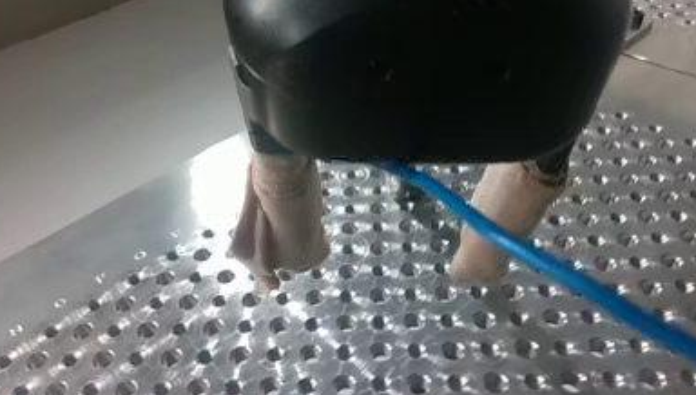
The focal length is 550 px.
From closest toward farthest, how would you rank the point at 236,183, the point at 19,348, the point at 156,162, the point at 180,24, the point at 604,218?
the point at 19,348, the point at 604,218, the point at 236,183, the point at 156,162, the point at 180,24

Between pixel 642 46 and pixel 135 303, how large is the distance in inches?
14.09

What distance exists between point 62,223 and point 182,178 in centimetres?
6.5

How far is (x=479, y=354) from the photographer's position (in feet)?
0.694

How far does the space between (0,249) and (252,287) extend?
0.138m

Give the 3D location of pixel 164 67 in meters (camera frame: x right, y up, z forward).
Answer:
(-0.136, 0.096, 0.418)

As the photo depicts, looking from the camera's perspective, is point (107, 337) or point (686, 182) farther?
point (686, 182)

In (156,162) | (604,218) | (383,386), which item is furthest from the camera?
(156,162)

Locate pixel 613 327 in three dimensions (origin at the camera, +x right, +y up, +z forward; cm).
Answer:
(10.5, -5.1, 21.5)

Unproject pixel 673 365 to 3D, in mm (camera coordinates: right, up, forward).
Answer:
(121, -62, 200)

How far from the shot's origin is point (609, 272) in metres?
0.235

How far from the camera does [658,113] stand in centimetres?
31.8

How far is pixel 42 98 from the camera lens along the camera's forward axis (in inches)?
15.74

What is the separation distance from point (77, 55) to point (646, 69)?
1.371 ft

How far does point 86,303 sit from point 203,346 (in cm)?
6.4

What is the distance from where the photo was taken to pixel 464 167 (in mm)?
298

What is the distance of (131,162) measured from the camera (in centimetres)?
33.1

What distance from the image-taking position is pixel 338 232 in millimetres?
271

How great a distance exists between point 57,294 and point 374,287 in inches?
5.76

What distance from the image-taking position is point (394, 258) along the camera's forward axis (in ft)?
0.833

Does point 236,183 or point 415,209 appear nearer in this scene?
point 415,209

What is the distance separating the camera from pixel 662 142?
30.0 cm

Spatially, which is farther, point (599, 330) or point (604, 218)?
point (604, 218)
